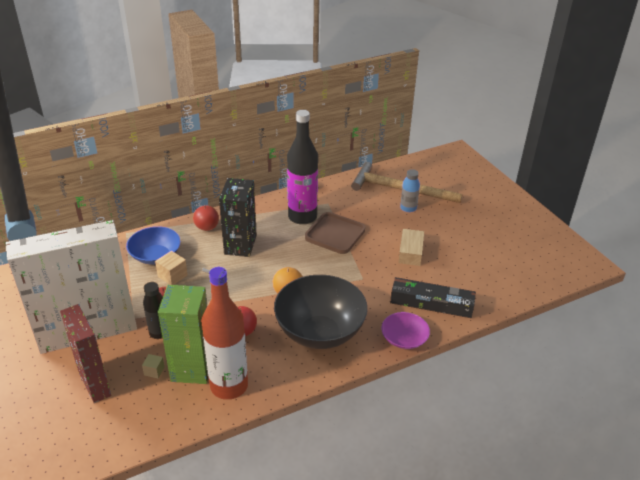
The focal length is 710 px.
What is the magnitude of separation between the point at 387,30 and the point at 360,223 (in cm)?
349.9

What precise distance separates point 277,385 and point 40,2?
299.9cm

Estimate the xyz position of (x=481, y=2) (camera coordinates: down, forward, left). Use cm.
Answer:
(-168.0, 503.8, -114.3)

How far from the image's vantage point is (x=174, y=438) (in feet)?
4.336

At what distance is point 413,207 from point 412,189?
60mm

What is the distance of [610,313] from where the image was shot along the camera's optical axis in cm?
286.9

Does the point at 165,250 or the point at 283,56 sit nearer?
the point at 165,250

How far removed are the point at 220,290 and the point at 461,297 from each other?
587 mm

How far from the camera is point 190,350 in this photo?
135.8cm

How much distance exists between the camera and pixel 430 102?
165.09 inches

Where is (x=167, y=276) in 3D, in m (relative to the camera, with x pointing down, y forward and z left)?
(0.083, 1.627, 0.349)

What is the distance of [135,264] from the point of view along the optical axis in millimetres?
1692

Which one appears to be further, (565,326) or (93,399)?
(565,326)

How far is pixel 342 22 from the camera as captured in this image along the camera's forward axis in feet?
16.658

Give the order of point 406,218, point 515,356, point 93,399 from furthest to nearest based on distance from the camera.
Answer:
point 515,356 > point 406,218 > point 93,399

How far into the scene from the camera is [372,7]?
17.394 ft

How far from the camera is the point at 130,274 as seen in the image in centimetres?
166.5
